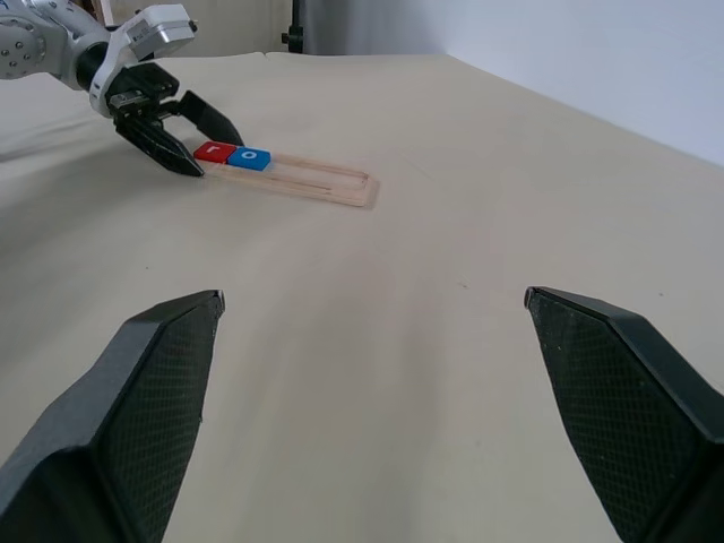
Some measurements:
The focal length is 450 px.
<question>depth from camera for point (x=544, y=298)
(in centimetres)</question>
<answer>9.7 centimetres, roughly.</answer>
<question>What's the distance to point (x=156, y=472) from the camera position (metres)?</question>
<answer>It's about 0.067 metres away.</answer>
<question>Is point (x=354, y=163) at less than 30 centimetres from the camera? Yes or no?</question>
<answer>No.</answer>
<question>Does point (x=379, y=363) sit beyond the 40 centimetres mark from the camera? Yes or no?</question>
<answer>No.</answer>
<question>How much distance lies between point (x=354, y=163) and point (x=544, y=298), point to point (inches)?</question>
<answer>14.2 inches or so.</answer>
